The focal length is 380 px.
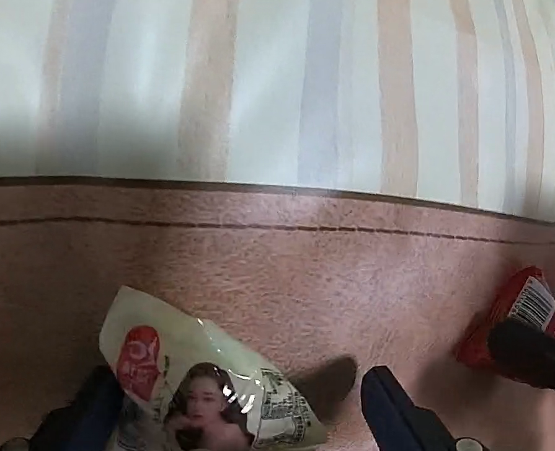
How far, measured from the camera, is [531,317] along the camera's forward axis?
9.3cm

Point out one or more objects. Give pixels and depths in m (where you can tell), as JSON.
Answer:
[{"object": "red logo", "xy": [139, 361]}, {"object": "barcode", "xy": [519, 308], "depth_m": 0.094}]

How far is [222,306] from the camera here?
0.07 m

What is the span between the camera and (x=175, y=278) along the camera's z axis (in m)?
0.07

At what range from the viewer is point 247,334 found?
0.07 m
